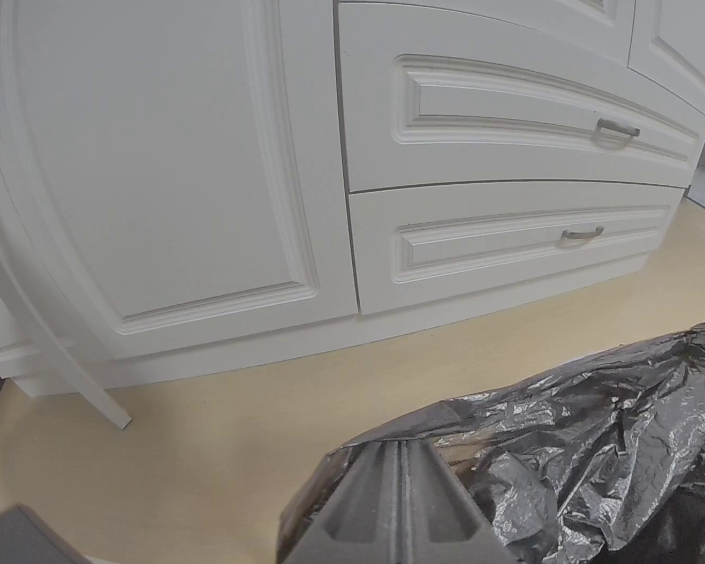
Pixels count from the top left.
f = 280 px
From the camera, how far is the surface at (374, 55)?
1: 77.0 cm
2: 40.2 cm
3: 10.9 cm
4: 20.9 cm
4
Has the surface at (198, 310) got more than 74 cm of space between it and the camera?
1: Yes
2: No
2
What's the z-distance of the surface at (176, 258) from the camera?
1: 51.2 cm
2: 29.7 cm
2
